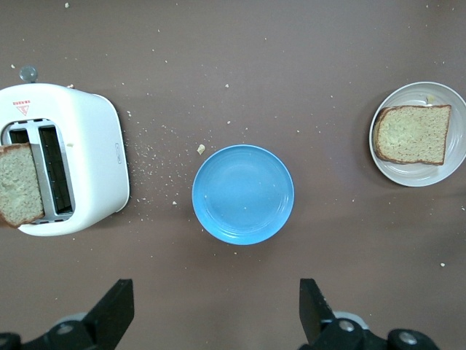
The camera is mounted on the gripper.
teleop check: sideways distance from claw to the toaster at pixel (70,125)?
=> 222mm left
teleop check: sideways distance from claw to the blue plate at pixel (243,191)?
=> 26mm right
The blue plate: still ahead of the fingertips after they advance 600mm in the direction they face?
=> No
